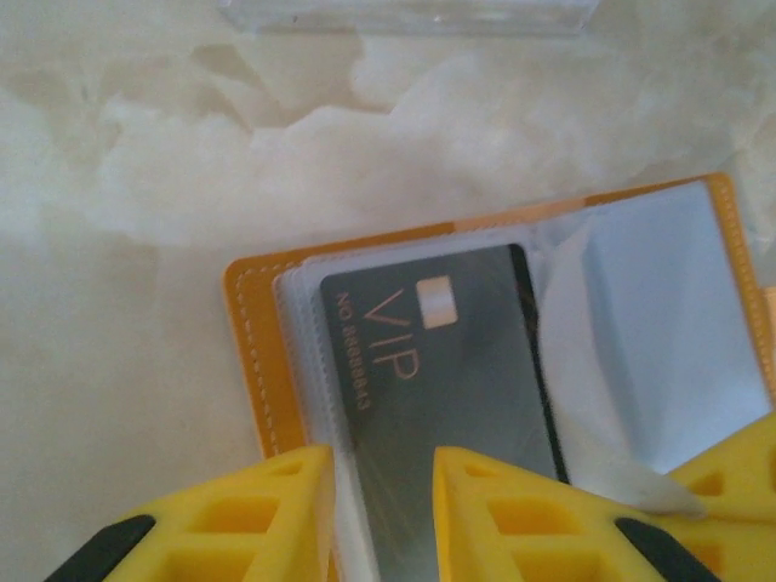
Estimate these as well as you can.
**Relative to the card holder at 257,352, tell me if the dark VIP card at 449,400 is right or left in the image.**
right

**Does forward motion of 4 cm put the gripper's fingertips on the far side of the point level with the dark VIP card at 449,400?**
yes

